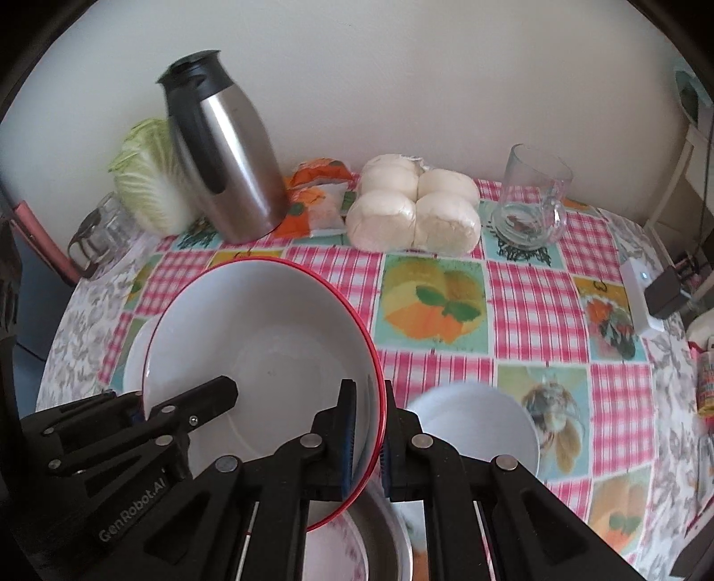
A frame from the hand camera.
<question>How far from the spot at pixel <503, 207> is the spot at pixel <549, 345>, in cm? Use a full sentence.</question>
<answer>The spot at pixel <549, 345> and the spot at pixel <503, 207> sit about 17.5 cm from each other.</answer>
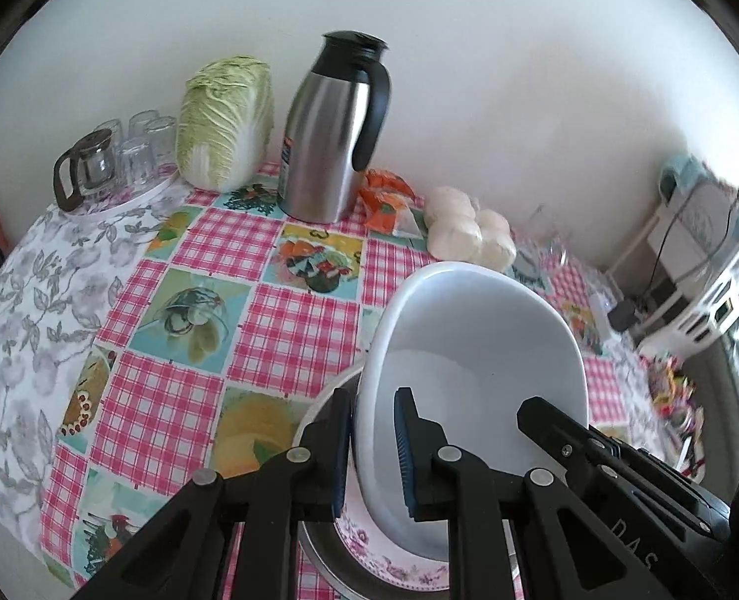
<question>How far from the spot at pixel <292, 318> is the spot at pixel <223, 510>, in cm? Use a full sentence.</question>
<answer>The spot at pixel <223, 510> and the spot at pixel <292, 318> sit about 27.4 cm from each other.</answer>
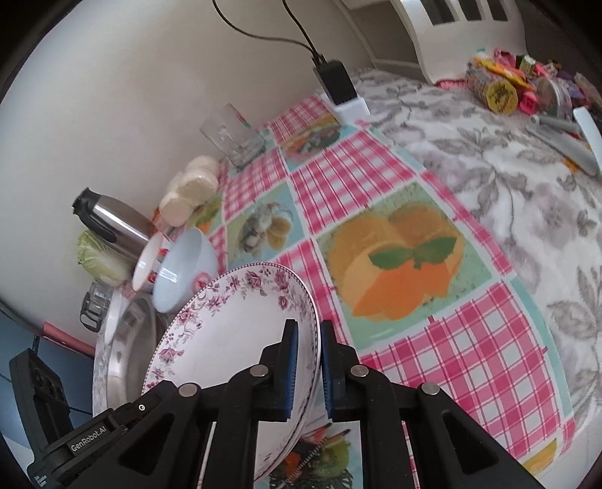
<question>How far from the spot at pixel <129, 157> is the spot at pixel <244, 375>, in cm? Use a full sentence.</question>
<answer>The spot at pixel <244, 375> and the spot at pixel <129, 157> sit about 71.3 cm from each other.</answer>
